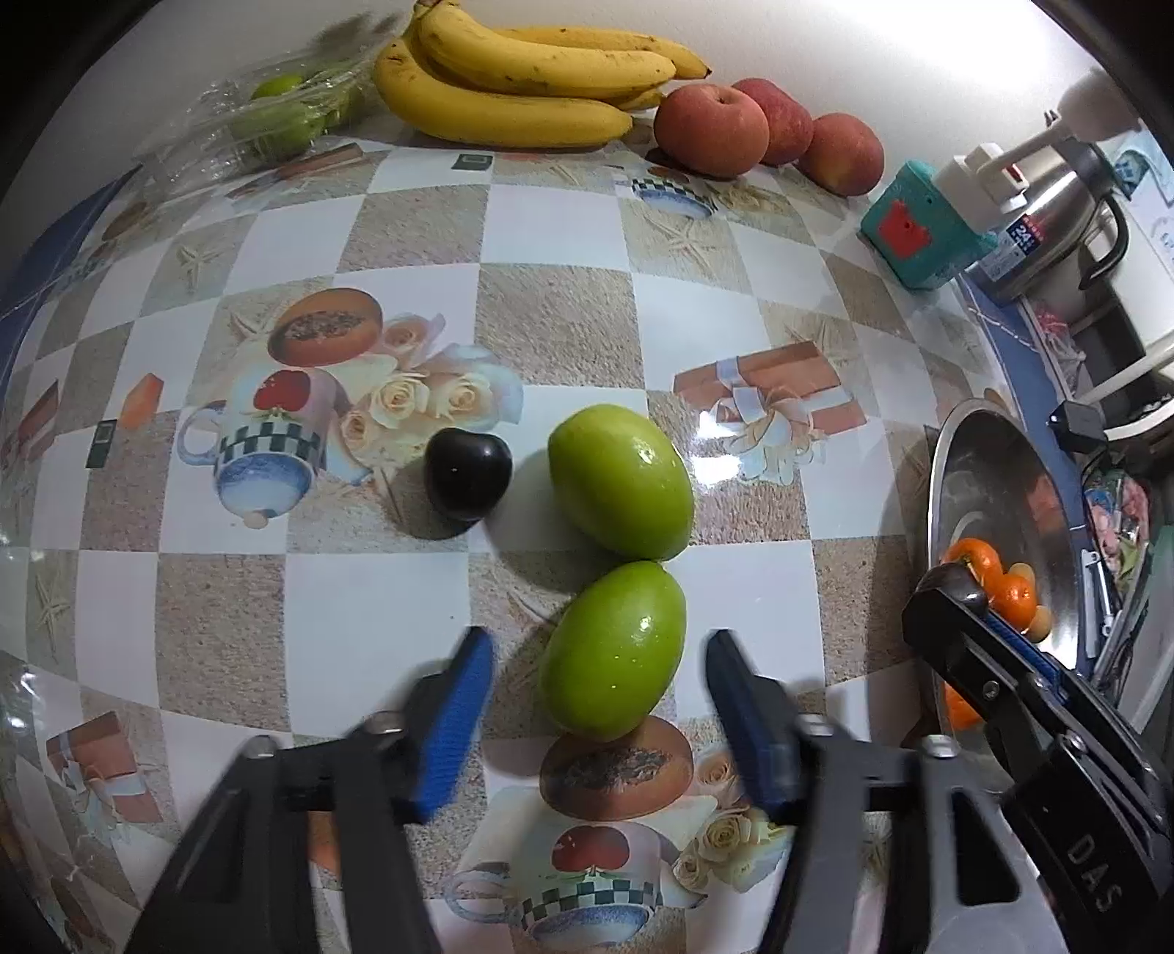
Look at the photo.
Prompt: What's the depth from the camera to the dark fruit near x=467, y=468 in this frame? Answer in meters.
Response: around 0.129 m

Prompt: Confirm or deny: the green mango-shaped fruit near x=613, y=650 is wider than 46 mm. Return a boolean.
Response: false

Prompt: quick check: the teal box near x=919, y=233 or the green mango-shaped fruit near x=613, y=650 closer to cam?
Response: the green mango-shaped fruit

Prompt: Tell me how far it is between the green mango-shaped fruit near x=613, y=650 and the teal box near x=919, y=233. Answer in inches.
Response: around 13.6 in

